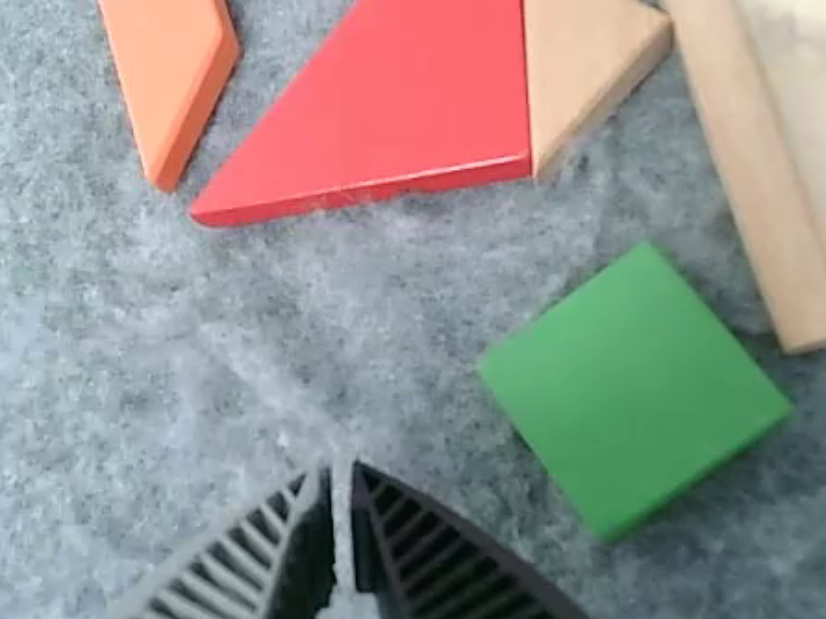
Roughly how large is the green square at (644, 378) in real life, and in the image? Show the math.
Real size ≈ 3.4 cm
Opposite edges: (535, 455), (723, 323)
Size in pixels = √((723 − 535)² + (455 − 323)²) = 230 px
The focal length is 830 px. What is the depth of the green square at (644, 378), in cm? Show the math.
Depth = focal length × real size ÷ size in pixels = 830 × 3.4 ÷ 230 = 12.3 cm
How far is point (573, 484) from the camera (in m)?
0.13
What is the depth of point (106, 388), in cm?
17.2
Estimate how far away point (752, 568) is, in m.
0.13
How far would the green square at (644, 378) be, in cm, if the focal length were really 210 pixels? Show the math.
Depth = focal length × real size ÷ size in pixels = 210 × 3.4 ÷ 230 = 3.1 cm
